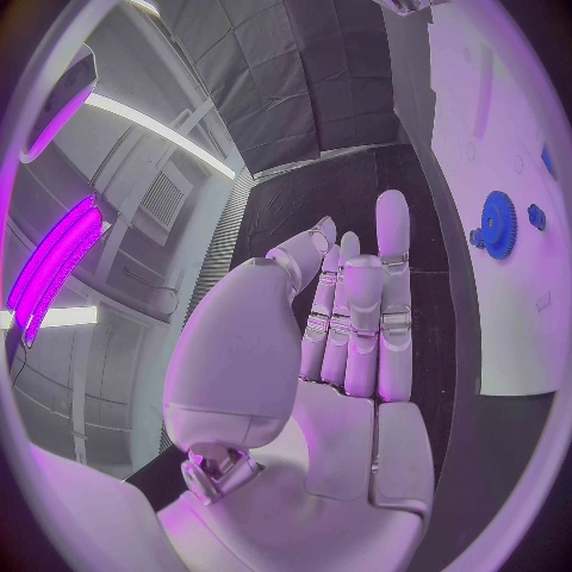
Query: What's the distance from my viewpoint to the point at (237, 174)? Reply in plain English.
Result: 170 cm, roughly.
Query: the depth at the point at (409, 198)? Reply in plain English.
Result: Looks like 70 cm.
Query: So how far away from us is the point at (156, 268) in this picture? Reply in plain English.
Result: It's 145 cm away.
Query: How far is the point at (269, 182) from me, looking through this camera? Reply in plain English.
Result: It's about 132 cm away.
